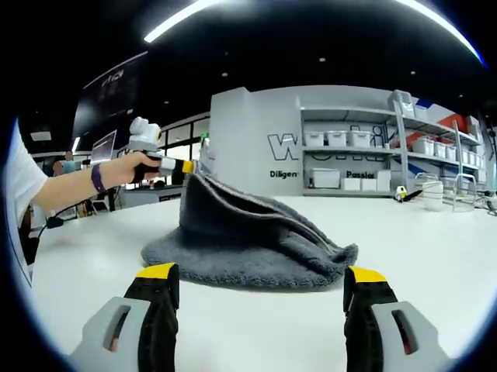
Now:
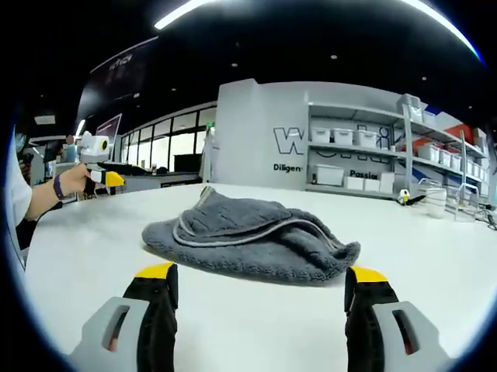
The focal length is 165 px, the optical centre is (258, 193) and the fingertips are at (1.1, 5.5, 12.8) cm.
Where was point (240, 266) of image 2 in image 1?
[243, 279]
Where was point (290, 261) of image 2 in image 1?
[291, 270]
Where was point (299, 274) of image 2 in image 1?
[301, 282]
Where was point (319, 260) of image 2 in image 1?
[319, 265]
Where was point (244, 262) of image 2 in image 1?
[246, 275]
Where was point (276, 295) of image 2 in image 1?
[276, 303]
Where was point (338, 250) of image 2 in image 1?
[338, 254]
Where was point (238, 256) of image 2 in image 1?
[239, 269]
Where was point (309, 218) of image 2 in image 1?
[306, 223]
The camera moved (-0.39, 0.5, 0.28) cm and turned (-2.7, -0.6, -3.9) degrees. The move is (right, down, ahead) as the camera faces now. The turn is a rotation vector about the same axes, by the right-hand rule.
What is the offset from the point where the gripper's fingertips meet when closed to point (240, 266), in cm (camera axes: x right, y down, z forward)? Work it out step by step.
Same point in image 1: (243, 279)
Lens distortion: small
With the camera's turn undone = (243, 279) rotated by (2.7, 0.6, 3.9) degrees = (240, 268)
Shift in y = 268 - 266 = 2 px, too small to triangulate
Depth by eye ≈ 17.9 cm
Right of the camera ≈ -2.1 cm
Down from the camera ≈ 8.5 cm
From the fingertips = (right, down, depth) - fingertips = (-2.1, 8.5, 17.9) - (1.1, 5.5, 12.8) = (-3.2, 3.0, 5.1) cm
If I closed now, would that point be between the fingertips? no
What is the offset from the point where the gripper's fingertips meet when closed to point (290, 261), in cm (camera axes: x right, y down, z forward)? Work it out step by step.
Same point in image 1: (291, 270)
Lens distortion: small
With the camera's turn undone = (291, 270) rotated by (2.7, 0.6, 3.9) degrees = (287, 263)
Shift in x = 287 - 290 = -3 px, too small to triangulate
Depth by eye ≈ 19.1 cm
Right of the camera ≈ 4.0 cm
Down from the camera ≈ 8.5 cm
From the fingertips = (right, down, depth) - fingertips = (4.0, 8.5, 19.1) - (1.1, 5.5, 12.8) = (2.9, 3.0, 6.3) cm
If I closed now, would that point be between the fingertips? no
